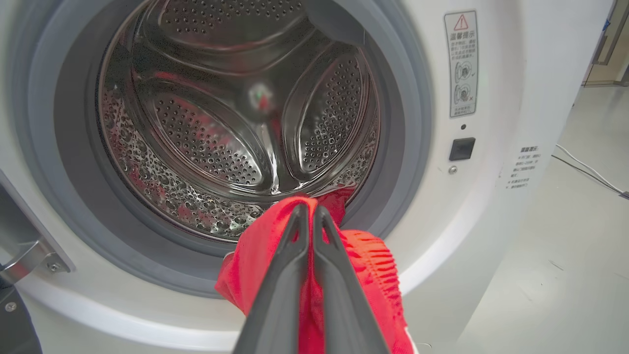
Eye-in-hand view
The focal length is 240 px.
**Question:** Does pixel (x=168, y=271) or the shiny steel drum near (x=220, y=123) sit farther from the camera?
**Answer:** The shiny steel drum near (x=220, y=123) is the farther one.

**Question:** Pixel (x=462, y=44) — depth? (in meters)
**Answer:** Approximately 0.172 m.

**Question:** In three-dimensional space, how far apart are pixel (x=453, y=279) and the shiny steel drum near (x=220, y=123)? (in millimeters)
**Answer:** The distance is about 480 mm.

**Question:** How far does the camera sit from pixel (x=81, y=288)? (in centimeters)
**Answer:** Somewhere near 21.9 cm.

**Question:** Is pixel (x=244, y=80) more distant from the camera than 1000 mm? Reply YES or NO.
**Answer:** NO.

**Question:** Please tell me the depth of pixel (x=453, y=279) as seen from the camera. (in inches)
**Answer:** That's 11.5 in.

